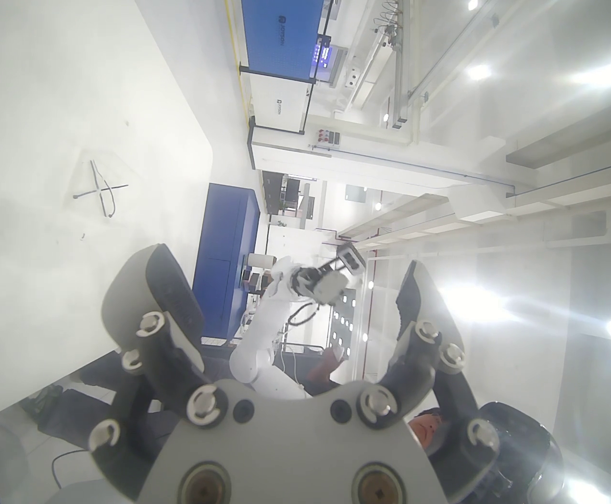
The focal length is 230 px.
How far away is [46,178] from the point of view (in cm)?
24.5

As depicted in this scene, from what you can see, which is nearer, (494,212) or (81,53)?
(81,53)

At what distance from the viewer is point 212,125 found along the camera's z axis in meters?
2.610

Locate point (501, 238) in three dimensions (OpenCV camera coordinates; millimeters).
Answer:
(4336, -307, 5057)

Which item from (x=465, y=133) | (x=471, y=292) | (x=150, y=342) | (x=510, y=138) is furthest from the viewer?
(x=471, y=292)

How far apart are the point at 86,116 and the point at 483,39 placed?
508.1 centimetres

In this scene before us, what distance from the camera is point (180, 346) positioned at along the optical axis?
7.1cm

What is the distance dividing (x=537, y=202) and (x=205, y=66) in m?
5.506

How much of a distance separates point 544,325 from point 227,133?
20.044 feet

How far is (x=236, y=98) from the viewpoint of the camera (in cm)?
338.8

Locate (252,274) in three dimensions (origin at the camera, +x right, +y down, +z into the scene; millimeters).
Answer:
(-289, 121, 1254)

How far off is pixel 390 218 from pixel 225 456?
7.664 meters

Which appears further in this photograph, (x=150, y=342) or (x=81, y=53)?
(x=81, y=53)

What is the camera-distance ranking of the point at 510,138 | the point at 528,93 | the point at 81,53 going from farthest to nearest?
the point at 510,138
the point at 528,93
the point at 81,53

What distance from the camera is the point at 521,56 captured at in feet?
10.050

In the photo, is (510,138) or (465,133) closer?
(510,138)

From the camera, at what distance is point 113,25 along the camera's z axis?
0.955ft

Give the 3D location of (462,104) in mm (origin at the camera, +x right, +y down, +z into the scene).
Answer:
(3034, -2852, 4340)

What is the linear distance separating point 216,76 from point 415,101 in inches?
153.06

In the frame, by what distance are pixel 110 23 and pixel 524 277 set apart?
6.160 m

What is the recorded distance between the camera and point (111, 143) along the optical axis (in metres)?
0.345

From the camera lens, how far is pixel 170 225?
0.592m

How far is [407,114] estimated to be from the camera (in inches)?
179.53
